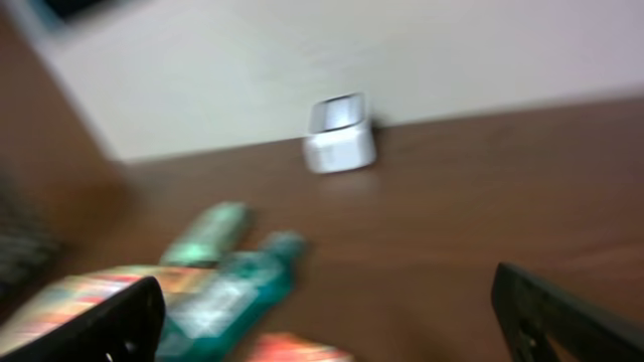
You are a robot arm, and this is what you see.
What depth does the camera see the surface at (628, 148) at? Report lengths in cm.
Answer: Around 36.2 centimeters.
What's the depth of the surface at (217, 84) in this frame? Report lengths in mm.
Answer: The camera is 698 millimeters from the surface at (217, 84).
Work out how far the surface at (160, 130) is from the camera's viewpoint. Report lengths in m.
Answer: It's roughly 0.840 meters from the lens.
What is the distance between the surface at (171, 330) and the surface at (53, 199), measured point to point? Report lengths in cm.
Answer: Approximately 80.1 centimeters.
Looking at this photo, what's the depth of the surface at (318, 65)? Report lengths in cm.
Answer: Looks like 59.8 centimeters.
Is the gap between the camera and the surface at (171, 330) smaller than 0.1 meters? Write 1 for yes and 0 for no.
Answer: 0
